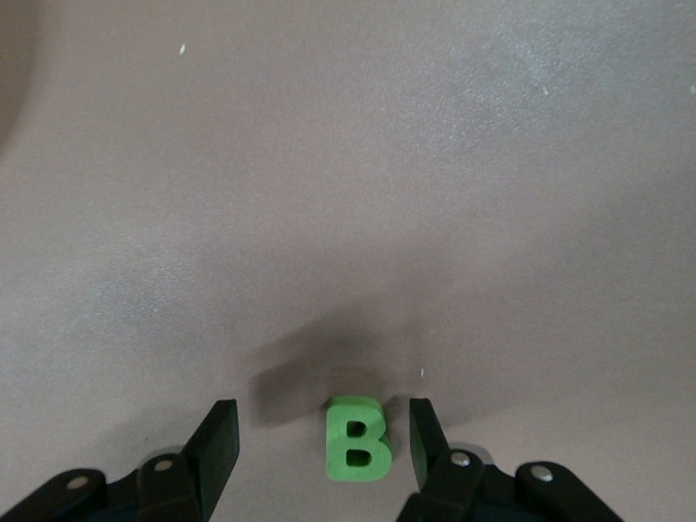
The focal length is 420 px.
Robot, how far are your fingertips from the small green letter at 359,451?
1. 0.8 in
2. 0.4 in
1
